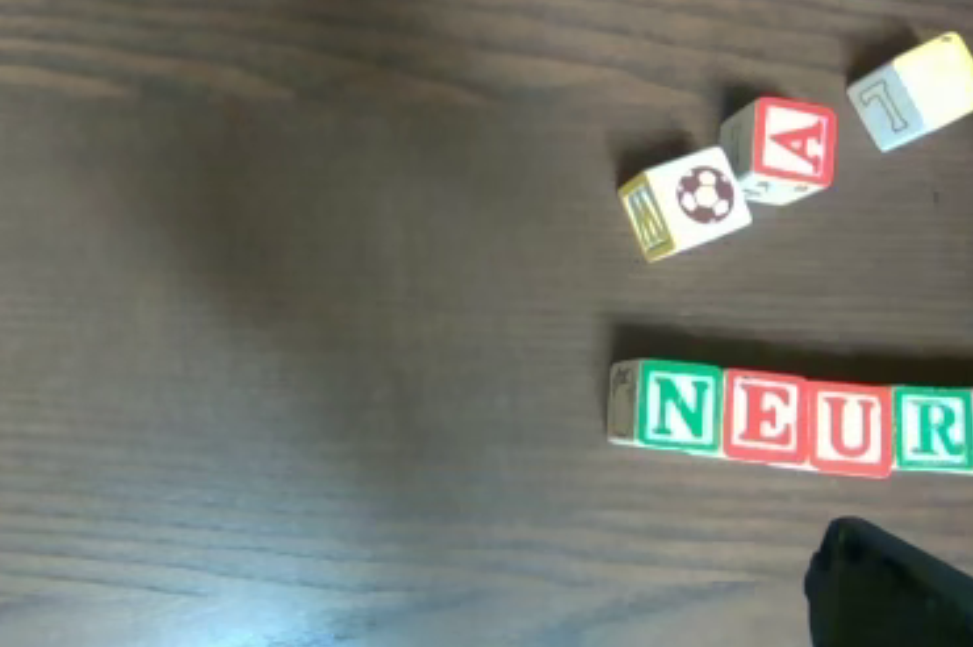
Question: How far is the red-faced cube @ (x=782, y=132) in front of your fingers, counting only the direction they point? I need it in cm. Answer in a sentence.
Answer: The gripper's remaining advance to be level with the red-faced cube @ (x=782, y=132) is 22.6 centimeters.

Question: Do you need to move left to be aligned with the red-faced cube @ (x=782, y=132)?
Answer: no

